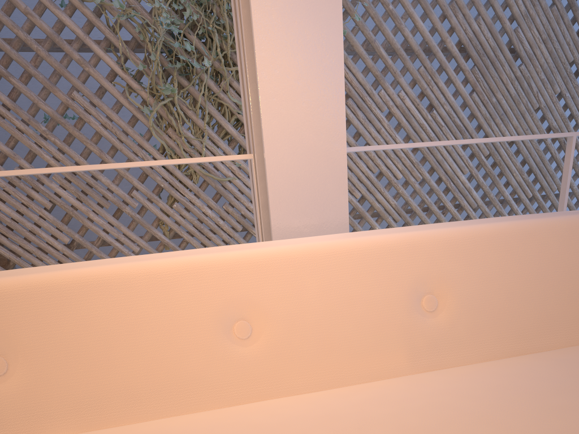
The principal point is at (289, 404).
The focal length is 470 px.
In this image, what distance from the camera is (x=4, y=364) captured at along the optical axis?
0.45 metres

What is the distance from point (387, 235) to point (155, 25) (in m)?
2.08

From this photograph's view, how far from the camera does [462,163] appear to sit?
2.64m

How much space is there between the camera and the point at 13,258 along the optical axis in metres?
2.04

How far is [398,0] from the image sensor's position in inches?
88.5

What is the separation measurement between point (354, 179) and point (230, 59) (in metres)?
0.80

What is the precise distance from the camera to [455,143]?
964mm

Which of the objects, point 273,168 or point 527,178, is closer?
point 273,168

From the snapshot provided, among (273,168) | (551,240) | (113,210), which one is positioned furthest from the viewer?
(113,210)

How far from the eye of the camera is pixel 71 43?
75.2 inches

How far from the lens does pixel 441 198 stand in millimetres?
2676

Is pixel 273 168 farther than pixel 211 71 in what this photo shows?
No

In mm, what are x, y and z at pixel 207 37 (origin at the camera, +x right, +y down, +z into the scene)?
(-351, -1567, 1985)

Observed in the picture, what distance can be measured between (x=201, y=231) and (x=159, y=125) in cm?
47

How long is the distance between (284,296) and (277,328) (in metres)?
0.04

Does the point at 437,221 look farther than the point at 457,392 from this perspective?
Yes

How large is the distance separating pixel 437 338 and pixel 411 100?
2466 mm

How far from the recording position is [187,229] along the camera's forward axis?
7.39 ft

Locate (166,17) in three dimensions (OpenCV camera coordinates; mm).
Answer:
(-502, -1581, 1901)

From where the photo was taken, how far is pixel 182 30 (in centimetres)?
196

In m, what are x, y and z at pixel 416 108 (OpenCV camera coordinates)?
(0.67, -1.56, 2.46)

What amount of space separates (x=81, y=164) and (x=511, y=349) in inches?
82.6

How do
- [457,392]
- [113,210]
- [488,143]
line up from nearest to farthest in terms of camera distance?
[457,392] → [488,143] → [113,210]
